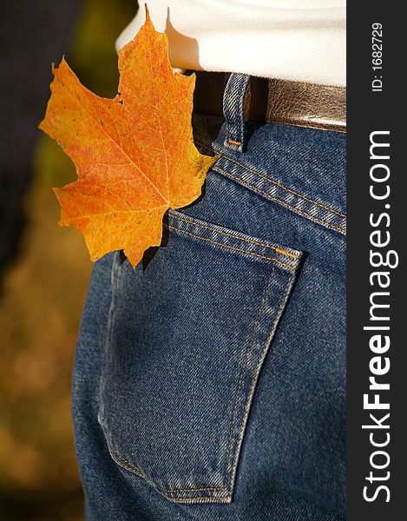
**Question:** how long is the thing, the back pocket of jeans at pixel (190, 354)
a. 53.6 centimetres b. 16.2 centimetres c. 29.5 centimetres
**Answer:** b. 16.2 centimetres

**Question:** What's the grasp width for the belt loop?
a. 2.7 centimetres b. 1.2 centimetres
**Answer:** b. 1.2 centimetres

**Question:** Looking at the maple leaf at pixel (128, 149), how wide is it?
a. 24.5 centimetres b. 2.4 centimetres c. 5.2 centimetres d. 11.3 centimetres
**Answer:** d. 11.3 centimetres

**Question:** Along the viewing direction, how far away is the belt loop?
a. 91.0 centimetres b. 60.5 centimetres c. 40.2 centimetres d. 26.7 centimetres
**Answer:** b. 60.5 centimetres

